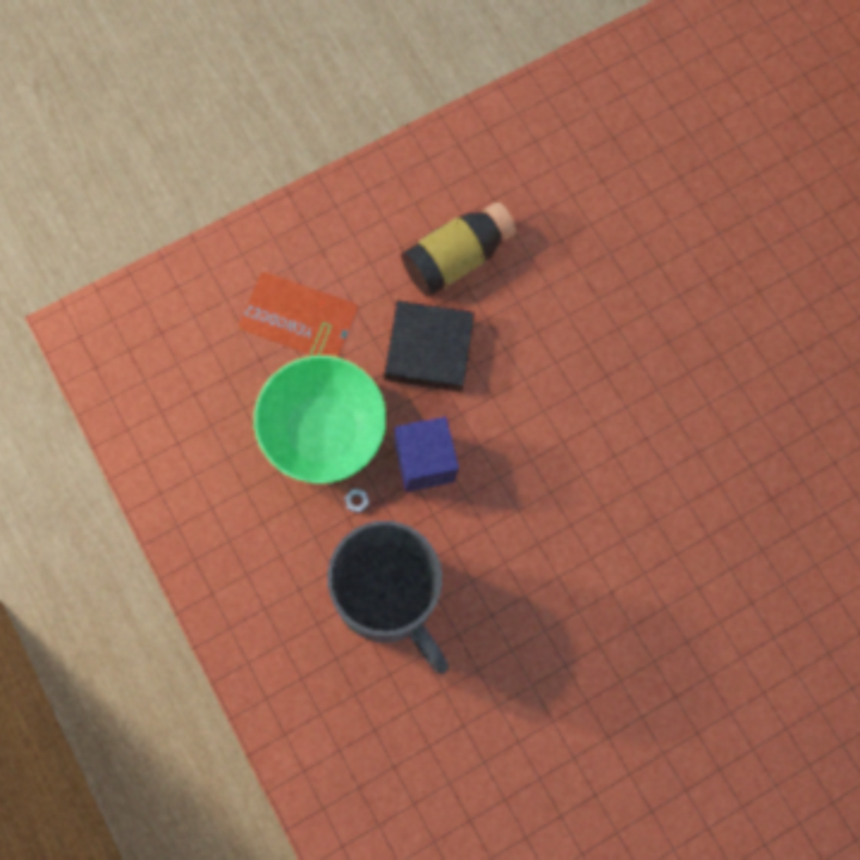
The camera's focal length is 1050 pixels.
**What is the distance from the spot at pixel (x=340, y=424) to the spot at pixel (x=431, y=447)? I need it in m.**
0.09

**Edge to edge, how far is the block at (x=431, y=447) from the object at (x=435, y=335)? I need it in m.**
0.04

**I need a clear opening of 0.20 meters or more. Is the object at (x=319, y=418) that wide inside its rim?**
No.

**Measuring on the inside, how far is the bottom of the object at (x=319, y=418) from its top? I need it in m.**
0.03

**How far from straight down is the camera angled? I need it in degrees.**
14

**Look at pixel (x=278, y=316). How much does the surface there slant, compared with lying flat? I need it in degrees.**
0

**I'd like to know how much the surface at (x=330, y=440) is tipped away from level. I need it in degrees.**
0

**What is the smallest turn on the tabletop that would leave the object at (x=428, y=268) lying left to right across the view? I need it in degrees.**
34

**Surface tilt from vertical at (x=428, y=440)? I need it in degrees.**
90

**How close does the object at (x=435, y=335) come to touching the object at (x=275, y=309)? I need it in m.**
0.03

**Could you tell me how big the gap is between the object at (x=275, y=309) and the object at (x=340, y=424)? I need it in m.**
0.02

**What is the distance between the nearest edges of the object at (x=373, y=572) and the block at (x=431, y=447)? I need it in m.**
0.04

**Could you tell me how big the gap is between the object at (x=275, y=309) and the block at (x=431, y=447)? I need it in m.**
0.08

